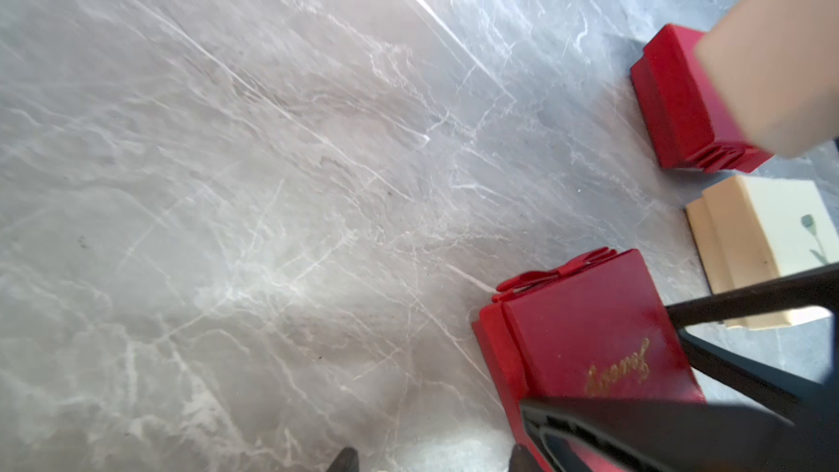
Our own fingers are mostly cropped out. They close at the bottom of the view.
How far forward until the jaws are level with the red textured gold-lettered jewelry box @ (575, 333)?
1.7 in.

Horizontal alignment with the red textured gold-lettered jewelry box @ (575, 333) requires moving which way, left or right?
Right.

